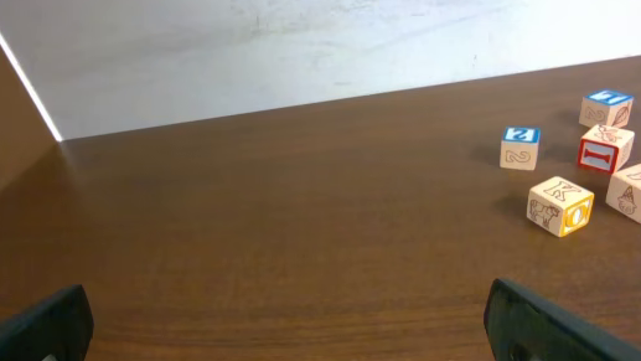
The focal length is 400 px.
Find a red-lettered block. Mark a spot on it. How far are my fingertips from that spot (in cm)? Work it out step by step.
Where the fingertips would meet: at (287, 303), depth ≈ 9.5 cm
Red-lettered block: at (605, 145), depth ≈ 34.7 cm
Forward = object depth - fingertip depth = 34.7 - 9.5 = 25.2 cm
Right of the fingertips ≈ 27.5 cm
Down from the fingertips ≈ -4.7 cm
Distance = sqrt(forward^2 + right^2 + down^2) = sqrt(25.2^2 + 27.5^2 + (-4.7)^2) = 37.6 cm
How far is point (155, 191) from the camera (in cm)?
49.6
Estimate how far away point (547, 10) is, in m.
0.523
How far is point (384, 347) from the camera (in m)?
0.261
